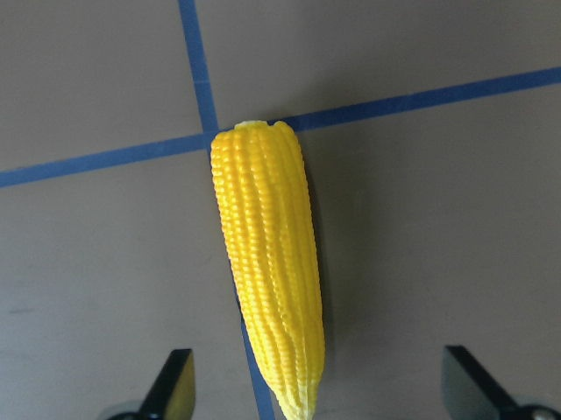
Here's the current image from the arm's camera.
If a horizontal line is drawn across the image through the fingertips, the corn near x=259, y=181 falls above it.
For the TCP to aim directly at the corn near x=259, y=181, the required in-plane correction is 2.5 centimetres left and 6.7 centimetres up.
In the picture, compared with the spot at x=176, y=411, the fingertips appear higher.
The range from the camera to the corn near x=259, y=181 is 21.7 centimetres.
